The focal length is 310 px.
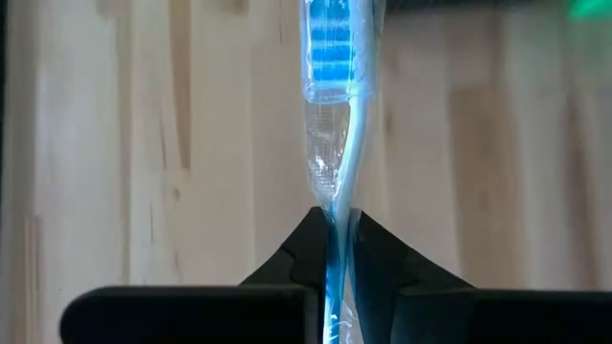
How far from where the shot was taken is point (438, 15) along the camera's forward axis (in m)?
0.208

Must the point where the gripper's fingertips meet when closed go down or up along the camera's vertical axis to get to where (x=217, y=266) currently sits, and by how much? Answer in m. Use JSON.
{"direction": "down", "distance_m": 0.042}

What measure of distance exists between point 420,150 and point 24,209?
11.00 inches

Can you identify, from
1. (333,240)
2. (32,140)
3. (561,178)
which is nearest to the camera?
(333,240)

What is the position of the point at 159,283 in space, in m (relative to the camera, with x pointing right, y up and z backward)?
(-0.101, -0.074, -0.209)

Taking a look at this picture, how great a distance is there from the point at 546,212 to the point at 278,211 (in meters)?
0.173

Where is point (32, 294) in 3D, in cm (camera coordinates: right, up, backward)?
(-19.2, -8.4, -21.4)

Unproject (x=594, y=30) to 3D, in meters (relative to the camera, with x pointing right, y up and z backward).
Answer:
(0.187, 0.095, -0.201)

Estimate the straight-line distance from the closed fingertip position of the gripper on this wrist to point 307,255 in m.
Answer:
0.040

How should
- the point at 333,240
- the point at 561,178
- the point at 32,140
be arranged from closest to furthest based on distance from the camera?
the point at 333,240, the point at 561,178, the point at 32,140

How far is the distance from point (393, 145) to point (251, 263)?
0.122 metres

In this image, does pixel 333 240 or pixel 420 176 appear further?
pixel 420 176

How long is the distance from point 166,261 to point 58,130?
124mm

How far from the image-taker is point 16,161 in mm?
221

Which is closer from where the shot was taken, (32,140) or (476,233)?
(476,233)

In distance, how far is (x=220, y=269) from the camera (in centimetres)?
20.7

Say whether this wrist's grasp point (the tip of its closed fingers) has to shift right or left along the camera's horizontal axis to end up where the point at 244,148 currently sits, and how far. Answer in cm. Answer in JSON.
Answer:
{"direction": "left", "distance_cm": 5.4}

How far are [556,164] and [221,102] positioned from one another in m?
0.225

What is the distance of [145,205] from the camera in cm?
21.3

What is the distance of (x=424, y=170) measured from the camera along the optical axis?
0.203 m

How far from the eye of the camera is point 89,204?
21.6 cm

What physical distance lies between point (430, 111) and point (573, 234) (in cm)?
11.9

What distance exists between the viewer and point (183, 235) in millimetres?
210

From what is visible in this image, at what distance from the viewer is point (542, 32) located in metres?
0.203

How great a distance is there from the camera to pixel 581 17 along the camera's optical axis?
7.97 inches

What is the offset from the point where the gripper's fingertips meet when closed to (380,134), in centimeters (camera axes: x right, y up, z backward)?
(3.8, 4.6, -9.7)

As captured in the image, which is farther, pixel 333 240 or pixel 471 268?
pixel 471 268
